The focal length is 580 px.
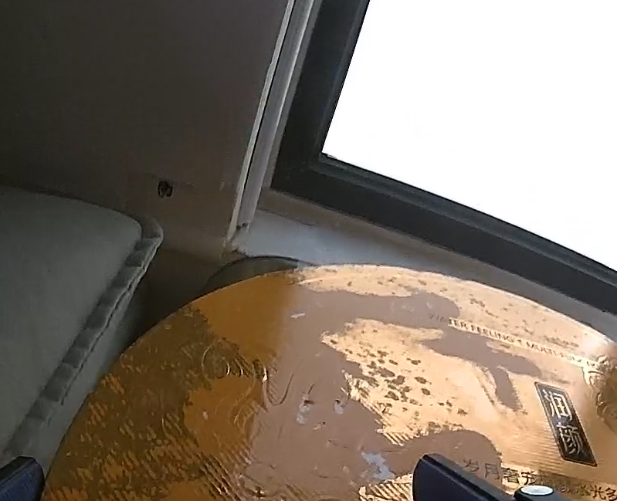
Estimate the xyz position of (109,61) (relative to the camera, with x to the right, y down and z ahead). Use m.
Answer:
(-0.166, -0.167, 0.459)

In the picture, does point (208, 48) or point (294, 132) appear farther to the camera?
point (294, 132)

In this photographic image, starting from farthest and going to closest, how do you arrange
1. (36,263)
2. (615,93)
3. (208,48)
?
(615,93) > (208,48) > (36,263)

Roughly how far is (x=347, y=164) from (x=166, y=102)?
0.767 feet

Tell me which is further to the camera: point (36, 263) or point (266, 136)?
point (266, 136)

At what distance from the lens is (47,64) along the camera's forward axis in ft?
1.50

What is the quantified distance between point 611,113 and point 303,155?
0.36 m

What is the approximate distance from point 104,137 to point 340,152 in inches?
10.43

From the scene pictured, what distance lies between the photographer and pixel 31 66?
46.0 cm

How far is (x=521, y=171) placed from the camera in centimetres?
62.9

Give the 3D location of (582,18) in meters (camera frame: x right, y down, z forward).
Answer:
(0.300, -0.258, 0.544)

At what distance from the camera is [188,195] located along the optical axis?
0.50 meters

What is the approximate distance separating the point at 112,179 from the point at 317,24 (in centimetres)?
25.6

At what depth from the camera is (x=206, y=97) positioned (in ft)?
1.54

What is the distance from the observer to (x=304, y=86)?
1.927 ft

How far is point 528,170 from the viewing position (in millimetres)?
628

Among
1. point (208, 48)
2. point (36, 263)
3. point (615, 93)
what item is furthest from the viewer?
point (615, 93)

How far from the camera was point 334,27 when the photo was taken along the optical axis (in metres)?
0.56

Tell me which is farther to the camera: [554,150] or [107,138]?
[554,150]

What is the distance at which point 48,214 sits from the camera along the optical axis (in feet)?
1.35

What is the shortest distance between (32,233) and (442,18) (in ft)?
1.48

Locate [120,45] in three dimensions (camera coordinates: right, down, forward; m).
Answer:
(-0.154, -0.179, 0.454)

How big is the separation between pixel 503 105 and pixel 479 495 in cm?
56.2
